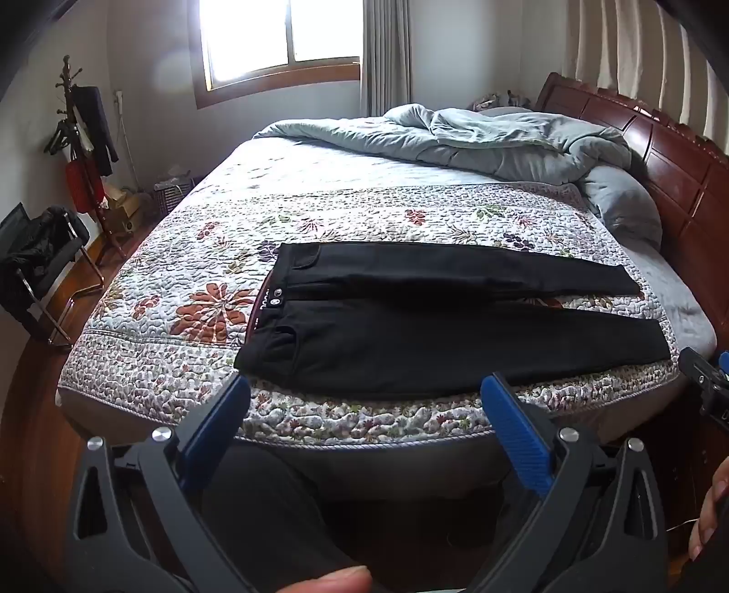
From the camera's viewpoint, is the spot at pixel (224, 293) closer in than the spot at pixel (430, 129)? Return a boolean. true
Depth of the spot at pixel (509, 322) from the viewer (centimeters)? 43.8 centimeters
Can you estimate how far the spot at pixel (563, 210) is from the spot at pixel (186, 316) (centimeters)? 110.9 centimeters
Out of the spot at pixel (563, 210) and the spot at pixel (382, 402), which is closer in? the spot at pixel (382, 402)
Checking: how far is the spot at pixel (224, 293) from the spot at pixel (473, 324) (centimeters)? 47.6 centimeters
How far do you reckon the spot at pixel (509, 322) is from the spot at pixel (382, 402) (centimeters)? 25.5 centimeters
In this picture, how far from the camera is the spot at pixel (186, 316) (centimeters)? 47.3 centimeters
